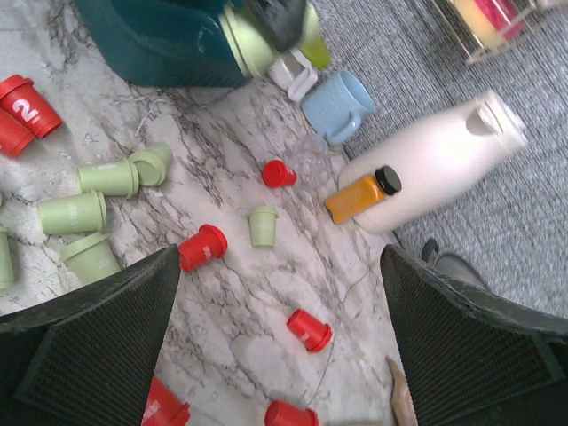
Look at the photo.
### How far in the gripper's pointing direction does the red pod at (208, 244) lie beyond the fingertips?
Approx. 10.4 cm

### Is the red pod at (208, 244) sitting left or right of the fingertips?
Left

